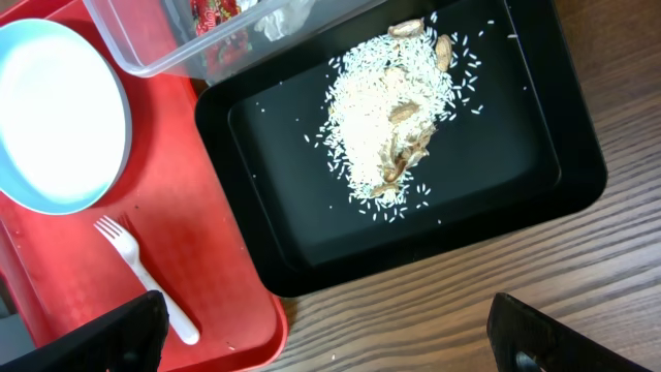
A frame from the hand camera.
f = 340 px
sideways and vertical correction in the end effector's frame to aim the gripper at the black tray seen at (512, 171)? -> right: 14.9 cm, then down: 3.1 cm
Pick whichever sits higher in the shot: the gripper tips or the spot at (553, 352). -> the gripper tips
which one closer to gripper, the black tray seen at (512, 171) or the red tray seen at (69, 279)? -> black tray
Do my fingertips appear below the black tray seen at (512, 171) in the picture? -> yes
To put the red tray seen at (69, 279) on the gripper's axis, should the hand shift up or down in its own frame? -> down
